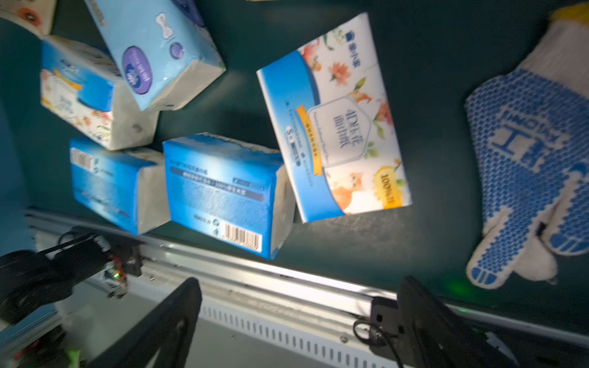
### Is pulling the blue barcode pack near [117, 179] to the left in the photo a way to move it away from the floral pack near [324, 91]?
yes

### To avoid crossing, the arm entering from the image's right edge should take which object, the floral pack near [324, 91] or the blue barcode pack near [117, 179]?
the floral pack

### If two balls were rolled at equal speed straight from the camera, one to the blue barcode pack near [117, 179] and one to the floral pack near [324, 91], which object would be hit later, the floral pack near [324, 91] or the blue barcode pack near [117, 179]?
the blue barcode pack

